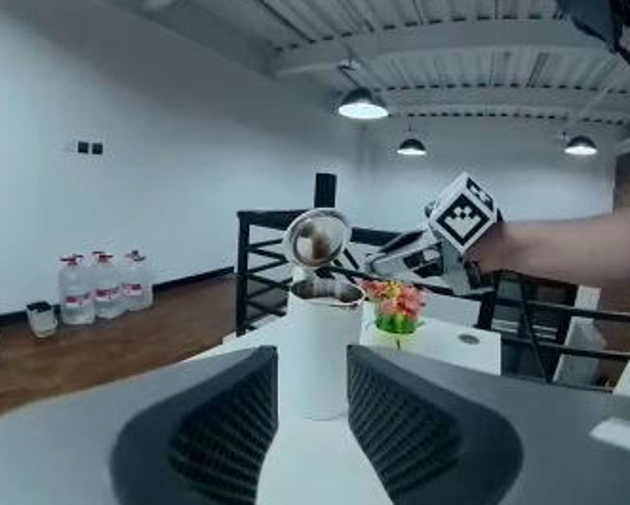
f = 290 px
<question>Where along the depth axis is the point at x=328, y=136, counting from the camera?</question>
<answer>5177 mm</answer>
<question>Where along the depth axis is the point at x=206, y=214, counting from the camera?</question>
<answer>3212 mm</answer>
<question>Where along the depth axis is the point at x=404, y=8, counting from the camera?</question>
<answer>2197 mm</answer>
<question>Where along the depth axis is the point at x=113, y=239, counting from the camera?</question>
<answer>2341 mm</answer>
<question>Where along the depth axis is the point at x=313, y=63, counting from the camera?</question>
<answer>3189 mm</answer>
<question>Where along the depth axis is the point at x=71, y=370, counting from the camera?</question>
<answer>1514 mm</answer>
